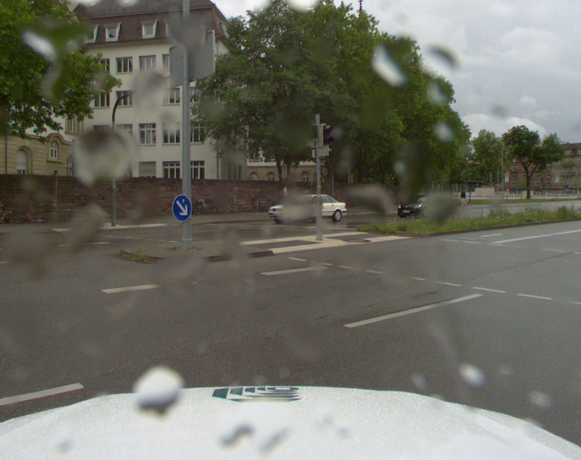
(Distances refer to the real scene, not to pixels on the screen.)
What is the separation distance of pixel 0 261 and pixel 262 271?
5.20 meters

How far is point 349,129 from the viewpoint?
125ft

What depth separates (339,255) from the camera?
11.9 m

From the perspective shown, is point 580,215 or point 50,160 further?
point 50,160

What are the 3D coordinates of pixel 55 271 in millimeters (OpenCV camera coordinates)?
(-3989, 690, 8660)

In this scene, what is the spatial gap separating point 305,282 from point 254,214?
1006 inches

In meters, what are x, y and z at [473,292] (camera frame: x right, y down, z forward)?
(2.66, 0.88, 8.14)

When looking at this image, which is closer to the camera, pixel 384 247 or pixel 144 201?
pixel 384 247

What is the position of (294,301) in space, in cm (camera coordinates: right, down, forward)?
(2, 91, 701)

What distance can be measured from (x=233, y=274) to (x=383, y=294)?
2.65 meters

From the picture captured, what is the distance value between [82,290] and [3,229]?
52.9 ft

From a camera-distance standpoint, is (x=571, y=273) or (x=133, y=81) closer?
(x=571, y=273)

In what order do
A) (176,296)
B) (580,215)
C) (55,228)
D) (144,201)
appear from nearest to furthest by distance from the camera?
(176,296)
(55,228)
(580,215)
(144,201)

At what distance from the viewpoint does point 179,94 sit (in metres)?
50.5

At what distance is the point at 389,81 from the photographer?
152ft

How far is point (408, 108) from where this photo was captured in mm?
44554

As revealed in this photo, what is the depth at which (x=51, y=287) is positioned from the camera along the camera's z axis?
24.6 ft

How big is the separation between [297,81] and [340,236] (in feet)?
77.6

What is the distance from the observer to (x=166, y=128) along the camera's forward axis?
46795mm

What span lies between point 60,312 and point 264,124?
3167cm

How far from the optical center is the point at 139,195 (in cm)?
2960

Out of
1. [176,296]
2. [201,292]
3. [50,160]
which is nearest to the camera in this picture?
[176,296]

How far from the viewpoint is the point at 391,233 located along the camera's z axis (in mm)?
16718
